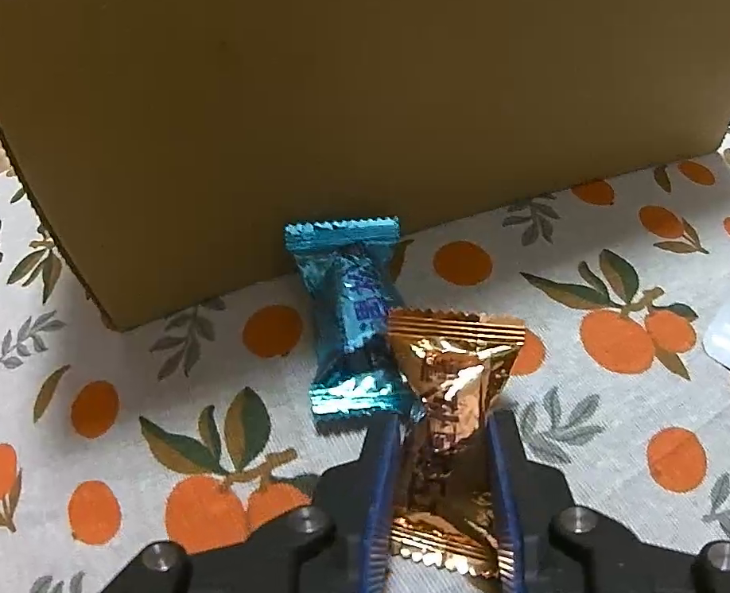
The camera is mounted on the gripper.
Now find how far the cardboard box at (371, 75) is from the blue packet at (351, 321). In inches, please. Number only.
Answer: 2.7
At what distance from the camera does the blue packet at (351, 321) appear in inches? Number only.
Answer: 5.4
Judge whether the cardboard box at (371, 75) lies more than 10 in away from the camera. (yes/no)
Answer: No
